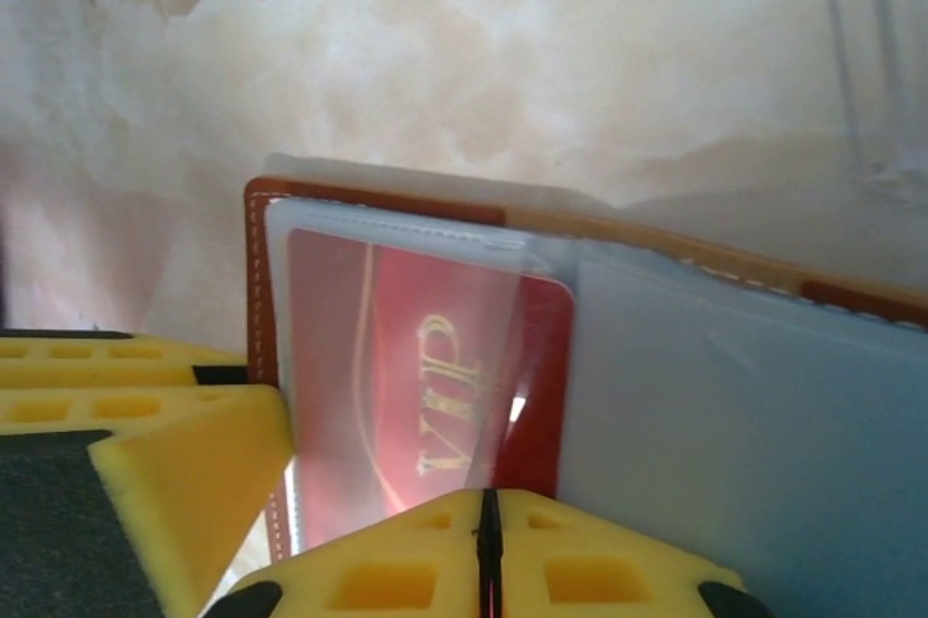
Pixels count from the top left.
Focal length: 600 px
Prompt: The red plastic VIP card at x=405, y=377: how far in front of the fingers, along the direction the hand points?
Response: 16 mm

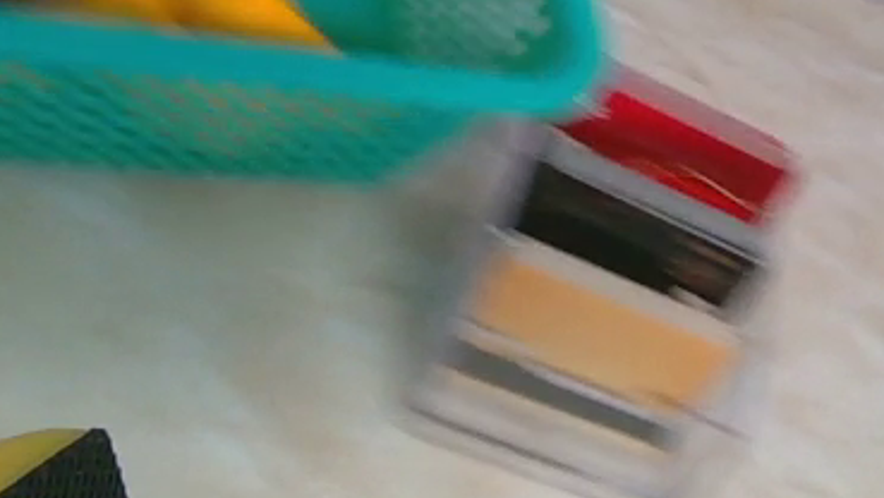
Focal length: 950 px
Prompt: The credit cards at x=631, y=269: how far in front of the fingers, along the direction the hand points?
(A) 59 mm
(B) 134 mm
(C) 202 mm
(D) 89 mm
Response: (C) 202 mm

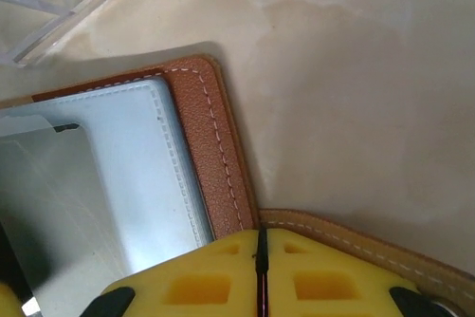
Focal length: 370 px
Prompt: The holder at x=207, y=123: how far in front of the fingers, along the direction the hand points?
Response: 9 mm

